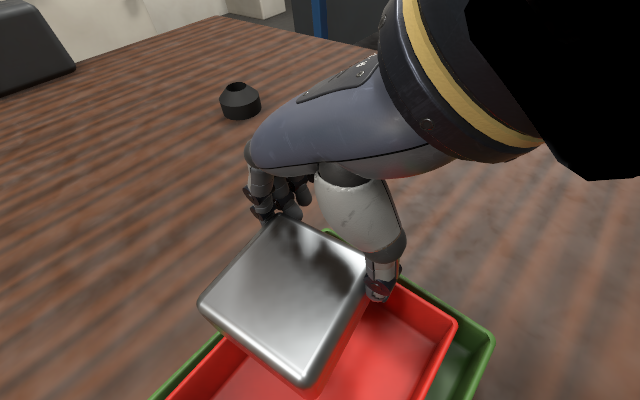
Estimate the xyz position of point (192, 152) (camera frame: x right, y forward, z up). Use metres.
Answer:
(-0.227, 0.508, 0.085)

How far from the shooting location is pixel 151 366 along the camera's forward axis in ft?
0.902

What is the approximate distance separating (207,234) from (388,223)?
317 mm

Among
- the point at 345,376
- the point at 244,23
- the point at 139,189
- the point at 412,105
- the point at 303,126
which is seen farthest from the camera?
the point at 244,23

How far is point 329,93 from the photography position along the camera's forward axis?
0.102m

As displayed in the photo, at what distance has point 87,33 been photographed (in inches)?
83.78

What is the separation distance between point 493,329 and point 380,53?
0.295 metres

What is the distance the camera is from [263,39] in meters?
0.884

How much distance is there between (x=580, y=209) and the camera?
36.0 centimetres

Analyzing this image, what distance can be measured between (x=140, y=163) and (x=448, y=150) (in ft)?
1.796

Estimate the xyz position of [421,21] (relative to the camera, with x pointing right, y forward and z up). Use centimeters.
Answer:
(2.3, 6.3, 4.0)

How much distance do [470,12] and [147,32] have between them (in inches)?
123.29

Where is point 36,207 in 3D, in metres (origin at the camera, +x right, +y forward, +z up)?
(-0.439, 0.442, -0.012)

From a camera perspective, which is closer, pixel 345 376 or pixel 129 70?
pixel 345 376

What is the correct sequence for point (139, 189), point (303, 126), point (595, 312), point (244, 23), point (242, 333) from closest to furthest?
point (303, 126), point (242, 333), point (595, 312), point (139, 189), point (244, 23)

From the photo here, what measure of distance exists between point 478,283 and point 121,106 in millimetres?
774

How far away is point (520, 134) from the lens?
6.7 centimetres

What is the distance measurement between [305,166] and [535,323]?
29.7cm

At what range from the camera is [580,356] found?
0.830 ft

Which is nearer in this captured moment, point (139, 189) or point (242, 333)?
point (242, 333)

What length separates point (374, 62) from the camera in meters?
0.095

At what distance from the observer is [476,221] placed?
1.181ft
